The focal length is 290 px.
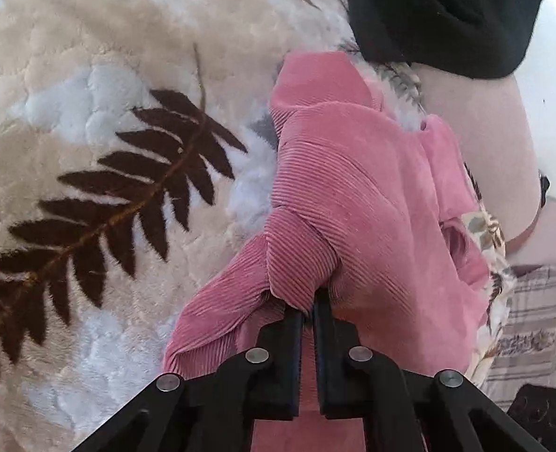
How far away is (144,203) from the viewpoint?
158 mm

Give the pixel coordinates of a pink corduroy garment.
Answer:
(349, 204)

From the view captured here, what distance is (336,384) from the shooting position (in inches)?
2.80

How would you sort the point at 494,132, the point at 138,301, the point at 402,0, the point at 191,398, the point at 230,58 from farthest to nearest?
the point at 494,132 > the point at 402,0 > the point at 230,58 > the point at 138,301 > the point at 191,398

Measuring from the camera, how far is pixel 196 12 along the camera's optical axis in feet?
0.66

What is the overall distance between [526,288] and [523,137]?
458 mm

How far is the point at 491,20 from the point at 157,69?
0.60 meters

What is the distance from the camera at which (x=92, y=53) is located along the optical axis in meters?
0.14

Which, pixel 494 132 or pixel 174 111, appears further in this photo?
pixel 494 132

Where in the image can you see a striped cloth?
(547,326)

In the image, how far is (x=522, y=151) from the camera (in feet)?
1.49

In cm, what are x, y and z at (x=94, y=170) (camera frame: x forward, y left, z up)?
(14.0, 10.6, 3.0)

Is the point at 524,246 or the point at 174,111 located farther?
the point at 524,246

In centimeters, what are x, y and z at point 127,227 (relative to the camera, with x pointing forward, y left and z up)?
(14.9, 8.5, -0.2)

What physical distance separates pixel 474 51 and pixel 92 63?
55.4 cm

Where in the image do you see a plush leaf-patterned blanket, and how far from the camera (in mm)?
[67,138], 131 mm

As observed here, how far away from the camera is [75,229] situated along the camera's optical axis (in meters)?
0.13

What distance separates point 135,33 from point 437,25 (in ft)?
1.42

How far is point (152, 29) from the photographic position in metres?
0.17

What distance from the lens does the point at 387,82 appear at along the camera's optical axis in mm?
352
